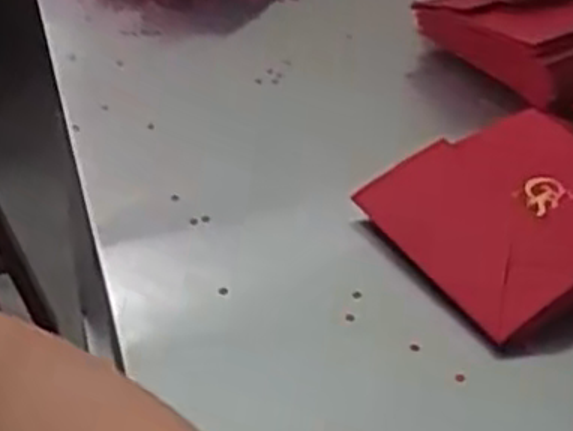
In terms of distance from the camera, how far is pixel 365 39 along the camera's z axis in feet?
2.66

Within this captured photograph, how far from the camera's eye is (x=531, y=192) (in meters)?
0.57

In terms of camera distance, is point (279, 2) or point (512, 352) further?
point (279, 2)

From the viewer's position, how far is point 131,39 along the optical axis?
799 mm

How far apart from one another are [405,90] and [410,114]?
0.02 meters

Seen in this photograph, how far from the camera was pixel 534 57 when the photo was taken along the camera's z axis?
0.68 m

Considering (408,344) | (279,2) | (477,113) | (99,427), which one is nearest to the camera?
(99,427)

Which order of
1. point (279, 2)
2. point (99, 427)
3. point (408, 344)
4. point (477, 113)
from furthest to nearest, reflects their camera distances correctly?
point (279, 2) > point (477, 113) > point (408, 344) > point (99, 427)

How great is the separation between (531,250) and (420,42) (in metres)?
0.27

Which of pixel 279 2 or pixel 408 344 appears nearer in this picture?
pixel 408 344

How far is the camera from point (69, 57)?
733 millimetres

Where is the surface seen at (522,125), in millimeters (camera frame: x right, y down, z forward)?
(147, -56, 622)

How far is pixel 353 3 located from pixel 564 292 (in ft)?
1.24

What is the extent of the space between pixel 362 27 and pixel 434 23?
0.275 feet

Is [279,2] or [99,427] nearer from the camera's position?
[99,427]

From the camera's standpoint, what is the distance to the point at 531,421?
48.3 centimetres

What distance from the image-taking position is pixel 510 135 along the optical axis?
0.61 metres

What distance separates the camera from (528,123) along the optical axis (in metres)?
0.62

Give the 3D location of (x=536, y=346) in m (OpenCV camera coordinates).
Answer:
(0.130, 0.068, 0.518)

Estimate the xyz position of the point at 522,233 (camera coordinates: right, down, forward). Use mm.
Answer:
(131, 10, 553)

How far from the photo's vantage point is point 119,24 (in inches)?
32.03

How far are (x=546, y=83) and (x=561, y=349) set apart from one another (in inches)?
9.29

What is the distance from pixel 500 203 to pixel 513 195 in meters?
0.01
